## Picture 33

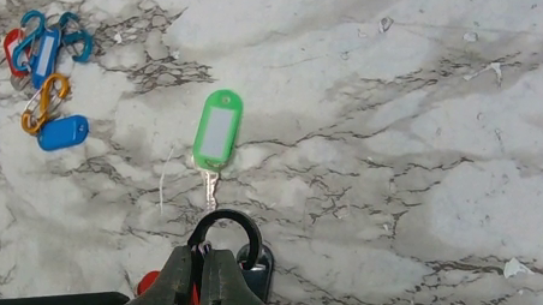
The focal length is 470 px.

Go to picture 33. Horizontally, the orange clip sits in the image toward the left.
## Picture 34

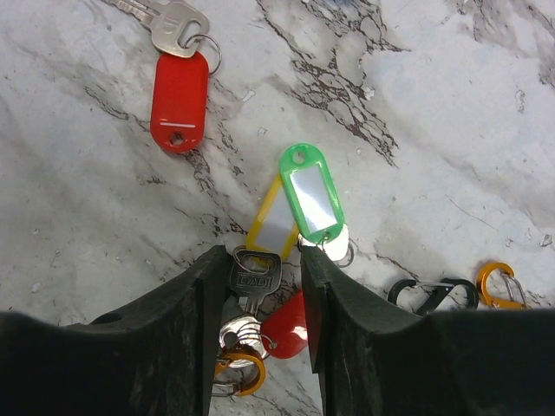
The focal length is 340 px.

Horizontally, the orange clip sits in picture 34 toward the right.
